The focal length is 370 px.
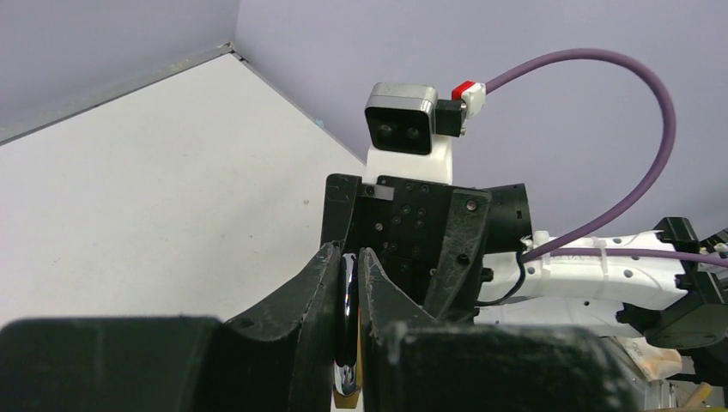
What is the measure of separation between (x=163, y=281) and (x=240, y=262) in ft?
0.379

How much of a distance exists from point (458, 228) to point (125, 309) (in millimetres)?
503

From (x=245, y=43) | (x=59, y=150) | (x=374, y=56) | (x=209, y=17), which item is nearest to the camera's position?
(x=59, y=150)

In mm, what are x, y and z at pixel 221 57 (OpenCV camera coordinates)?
(-319, -348, 841)

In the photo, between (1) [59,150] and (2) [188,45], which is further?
(2) [188,45]

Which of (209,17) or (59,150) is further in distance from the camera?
(209,17)

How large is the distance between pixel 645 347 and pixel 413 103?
3.126ft

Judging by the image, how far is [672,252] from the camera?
1.080 ft

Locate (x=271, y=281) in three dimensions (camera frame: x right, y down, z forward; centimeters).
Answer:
(-14.9, 11.8, 61.4)

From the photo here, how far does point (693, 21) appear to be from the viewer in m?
0.483

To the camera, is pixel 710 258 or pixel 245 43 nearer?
pixel 710 258

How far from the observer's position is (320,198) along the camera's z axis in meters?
0.741

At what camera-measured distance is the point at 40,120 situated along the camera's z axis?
1.984ft

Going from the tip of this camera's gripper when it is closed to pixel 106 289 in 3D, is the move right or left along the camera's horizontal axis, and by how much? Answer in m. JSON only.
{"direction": "left", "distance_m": 0.352}

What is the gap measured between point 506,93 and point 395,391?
70.0 centimetres

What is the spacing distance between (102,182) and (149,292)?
20.3cm

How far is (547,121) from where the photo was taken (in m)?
0.639

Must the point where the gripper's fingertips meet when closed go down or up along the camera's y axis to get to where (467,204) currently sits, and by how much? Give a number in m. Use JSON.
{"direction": "up", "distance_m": 0.020}

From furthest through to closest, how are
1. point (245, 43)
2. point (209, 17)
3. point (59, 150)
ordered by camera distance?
point (245, 43) > point (209, 17) > point (59, 150)

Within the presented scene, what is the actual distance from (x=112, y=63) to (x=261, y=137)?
0.288 meters

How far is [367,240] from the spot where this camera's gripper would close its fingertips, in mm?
98

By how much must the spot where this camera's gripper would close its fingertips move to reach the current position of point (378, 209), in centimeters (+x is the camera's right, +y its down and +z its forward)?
(1.6, -1.7, 9.6)

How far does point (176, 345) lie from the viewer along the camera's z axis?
32 millimetres

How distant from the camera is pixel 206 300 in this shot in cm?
55.9

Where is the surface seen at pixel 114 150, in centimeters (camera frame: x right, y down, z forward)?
(-42.0, -10.2, 62.4)

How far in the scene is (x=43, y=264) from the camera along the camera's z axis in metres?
0.501

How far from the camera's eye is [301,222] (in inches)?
27.37
